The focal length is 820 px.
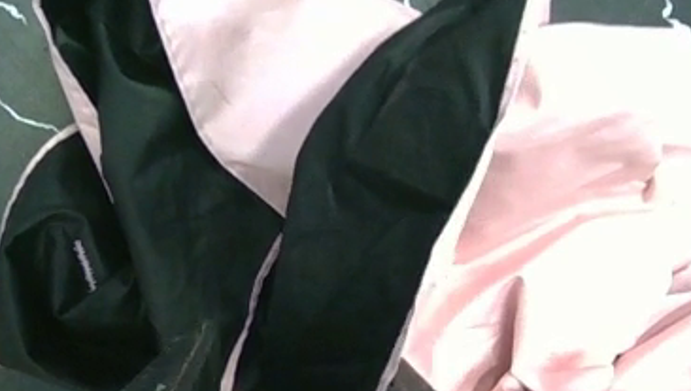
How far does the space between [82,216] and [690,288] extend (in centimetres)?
15.2

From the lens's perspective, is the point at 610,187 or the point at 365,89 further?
the point at 610,187

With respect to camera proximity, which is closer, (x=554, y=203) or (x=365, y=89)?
(x=365, y=89)

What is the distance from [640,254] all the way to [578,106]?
4.0 centimetres

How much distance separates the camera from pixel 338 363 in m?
0.135

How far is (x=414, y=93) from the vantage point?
0.135 m

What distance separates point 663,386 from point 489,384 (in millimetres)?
48

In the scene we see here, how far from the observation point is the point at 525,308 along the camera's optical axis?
17.0 centimetres

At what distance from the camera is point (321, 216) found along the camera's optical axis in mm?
141

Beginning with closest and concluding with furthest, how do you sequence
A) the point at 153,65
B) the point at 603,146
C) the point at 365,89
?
1. the point at 365,89
2. the point at 603,146
3. the point at 153,65

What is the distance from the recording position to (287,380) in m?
0.143

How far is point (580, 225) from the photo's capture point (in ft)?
0.568

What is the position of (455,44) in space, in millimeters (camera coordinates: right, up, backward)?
(18, 24, -134)

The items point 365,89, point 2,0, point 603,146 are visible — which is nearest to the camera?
point 365,89

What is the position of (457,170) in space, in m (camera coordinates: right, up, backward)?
(0.017, 0.004, -0.130)

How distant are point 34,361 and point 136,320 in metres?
0.030

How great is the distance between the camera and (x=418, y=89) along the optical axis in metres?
0.135

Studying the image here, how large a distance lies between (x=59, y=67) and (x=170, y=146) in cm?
4.2

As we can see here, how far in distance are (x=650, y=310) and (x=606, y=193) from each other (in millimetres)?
32

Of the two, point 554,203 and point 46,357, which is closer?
point 554,203

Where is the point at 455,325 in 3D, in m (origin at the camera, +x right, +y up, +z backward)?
(0.023, -0.027, -0.170)

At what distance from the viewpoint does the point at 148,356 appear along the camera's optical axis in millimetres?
199

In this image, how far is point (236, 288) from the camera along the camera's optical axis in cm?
17.7
